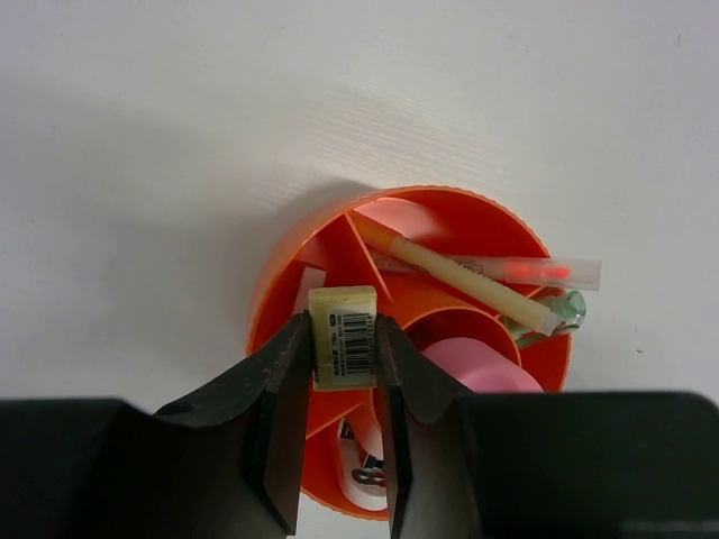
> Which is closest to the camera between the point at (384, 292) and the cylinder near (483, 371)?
That would be the cylinder near (483, 371).
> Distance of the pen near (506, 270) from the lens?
Depth: 19.3 cm.
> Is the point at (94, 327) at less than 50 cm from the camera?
Yes
